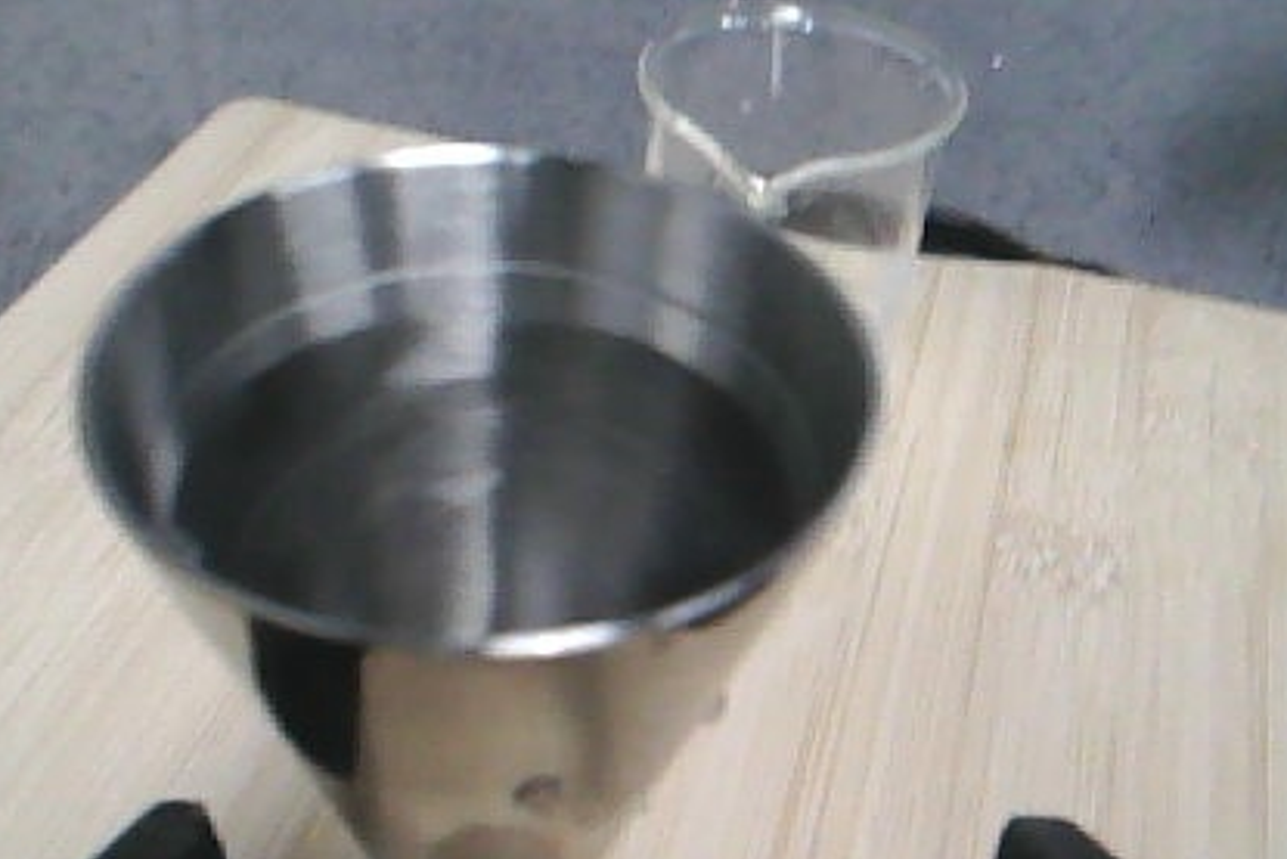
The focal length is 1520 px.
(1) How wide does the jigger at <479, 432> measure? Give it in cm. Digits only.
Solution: 4.8
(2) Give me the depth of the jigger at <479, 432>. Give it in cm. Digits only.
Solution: 12.1
